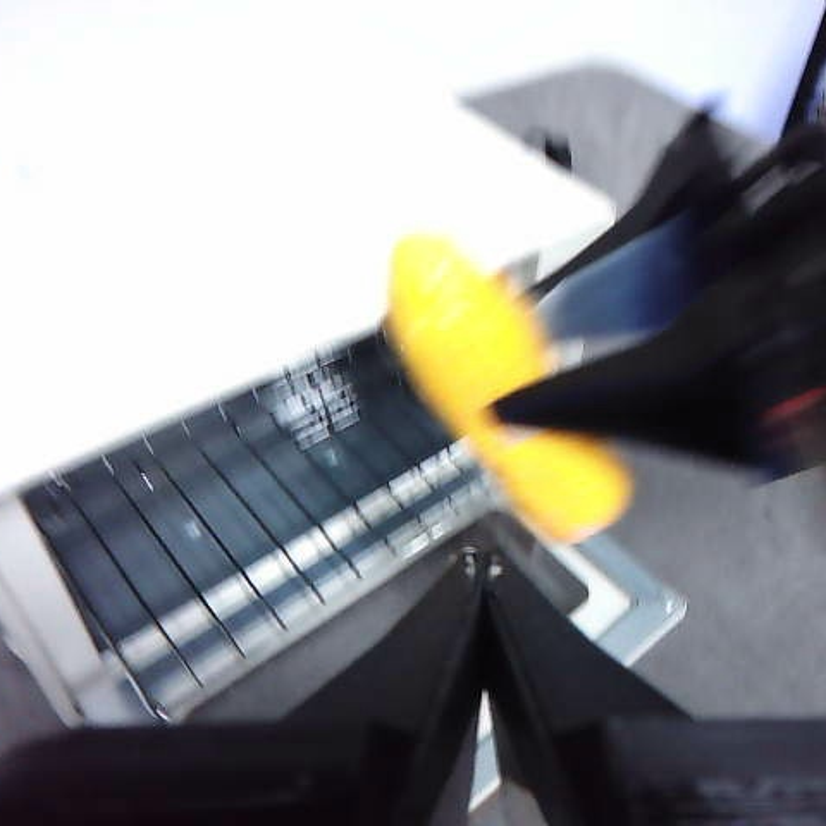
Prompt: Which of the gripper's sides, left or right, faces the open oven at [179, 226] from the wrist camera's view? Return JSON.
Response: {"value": "left"}

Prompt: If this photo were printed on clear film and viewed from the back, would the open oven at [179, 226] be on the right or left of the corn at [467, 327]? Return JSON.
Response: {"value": "right"}

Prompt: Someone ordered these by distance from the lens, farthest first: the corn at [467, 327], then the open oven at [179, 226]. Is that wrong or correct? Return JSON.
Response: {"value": "wrong"}

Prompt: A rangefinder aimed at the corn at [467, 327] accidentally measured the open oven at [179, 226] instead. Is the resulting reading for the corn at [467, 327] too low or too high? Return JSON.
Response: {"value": "too high"}

